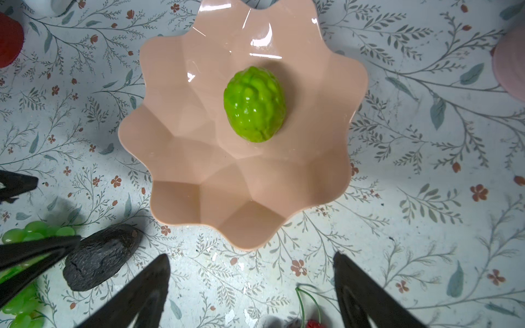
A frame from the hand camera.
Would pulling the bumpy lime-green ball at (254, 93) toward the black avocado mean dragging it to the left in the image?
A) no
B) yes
B)
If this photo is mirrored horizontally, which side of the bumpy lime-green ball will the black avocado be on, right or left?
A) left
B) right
B)
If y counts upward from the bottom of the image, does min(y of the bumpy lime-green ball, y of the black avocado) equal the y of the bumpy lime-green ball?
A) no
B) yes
A)
